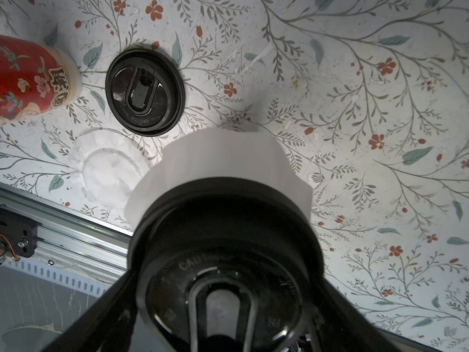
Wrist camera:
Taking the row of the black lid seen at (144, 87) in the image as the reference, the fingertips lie below it.
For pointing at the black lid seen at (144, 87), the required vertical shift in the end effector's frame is up.
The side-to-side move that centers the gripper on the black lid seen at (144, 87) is 8.7 centimeters left.
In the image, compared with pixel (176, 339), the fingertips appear higher.
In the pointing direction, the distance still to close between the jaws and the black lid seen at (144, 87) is 16.6 centimeters.
